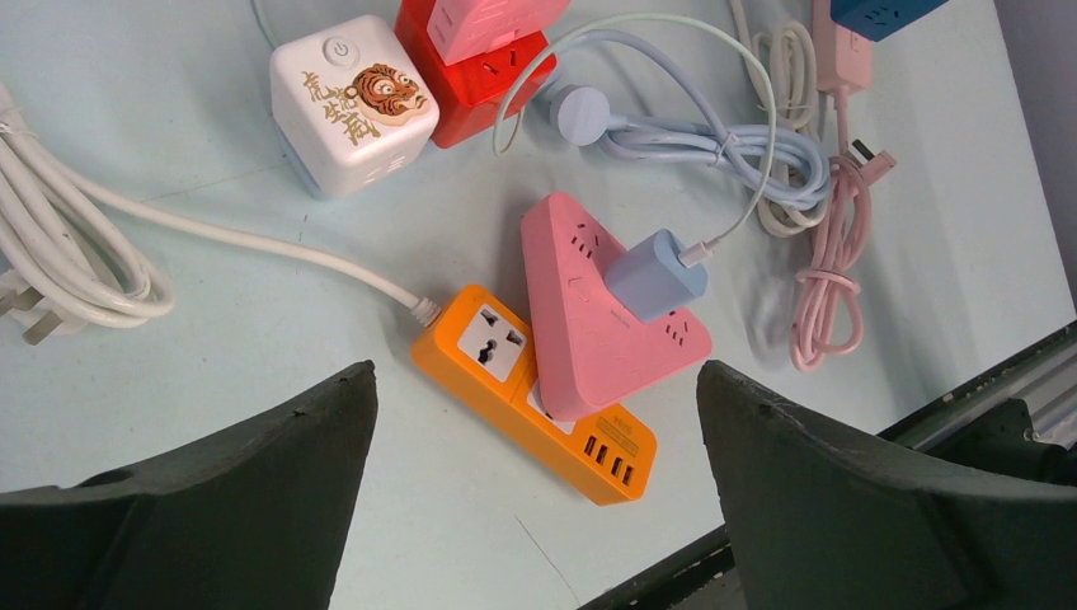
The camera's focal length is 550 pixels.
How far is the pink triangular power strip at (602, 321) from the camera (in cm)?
32.2
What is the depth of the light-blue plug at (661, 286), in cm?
31.5
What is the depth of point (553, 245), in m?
0.313
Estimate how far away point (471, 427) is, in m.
0.329
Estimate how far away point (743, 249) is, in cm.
42.7
